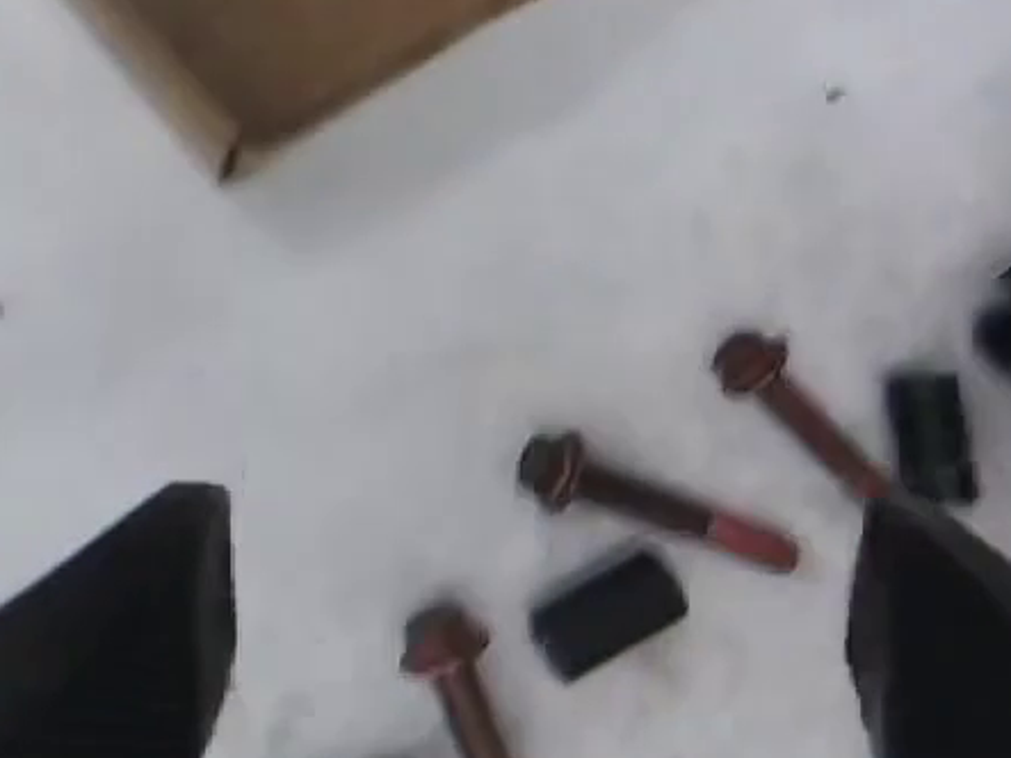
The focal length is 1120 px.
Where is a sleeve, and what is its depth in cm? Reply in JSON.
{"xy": [608, 610], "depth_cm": 24.8}
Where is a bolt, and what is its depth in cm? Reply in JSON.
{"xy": [660, 503], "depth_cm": 26.2}
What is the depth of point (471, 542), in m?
0.26
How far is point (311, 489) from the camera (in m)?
0.25
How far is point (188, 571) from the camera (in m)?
0.10
